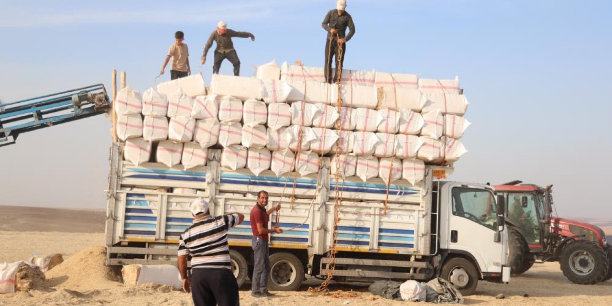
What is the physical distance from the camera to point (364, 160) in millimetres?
13086

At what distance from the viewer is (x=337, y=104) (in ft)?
43.0

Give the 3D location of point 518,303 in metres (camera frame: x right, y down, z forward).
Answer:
(3.80, 2.69, 12.98)

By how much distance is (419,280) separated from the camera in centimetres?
1377

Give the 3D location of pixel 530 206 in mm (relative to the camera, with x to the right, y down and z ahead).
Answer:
(6078, 1440, 19594)

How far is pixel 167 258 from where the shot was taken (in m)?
12.4

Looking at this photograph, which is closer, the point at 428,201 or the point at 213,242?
the point at 213,242

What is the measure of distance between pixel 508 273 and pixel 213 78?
654 centimetres

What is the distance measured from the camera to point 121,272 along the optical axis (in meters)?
12.8

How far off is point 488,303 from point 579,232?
27.0ft

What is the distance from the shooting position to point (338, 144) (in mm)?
12969

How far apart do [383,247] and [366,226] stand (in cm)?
51

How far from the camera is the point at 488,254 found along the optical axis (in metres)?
13.6

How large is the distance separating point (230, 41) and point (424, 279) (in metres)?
6.00

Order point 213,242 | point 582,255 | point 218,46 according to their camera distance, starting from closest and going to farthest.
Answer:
point 213,242 < point 218,46 < point 582,255

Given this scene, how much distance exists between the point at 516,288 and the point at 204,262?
1086cm

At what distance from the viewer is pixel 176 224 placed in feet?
40.8

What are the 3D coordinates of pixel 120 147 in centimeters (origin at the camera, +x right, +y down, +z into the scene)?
(-317, -9, 1241)

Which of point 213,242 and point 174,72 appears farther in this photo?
point 174,72

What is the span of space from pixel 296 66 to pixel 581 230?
35.2ft

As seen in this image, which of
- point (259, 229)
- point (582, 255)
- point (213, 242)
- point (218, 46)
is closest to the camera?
point (213, 242)

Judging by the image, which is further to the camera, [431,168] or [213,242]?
[431,168]

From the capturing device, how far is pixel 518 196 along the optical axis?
775 inches
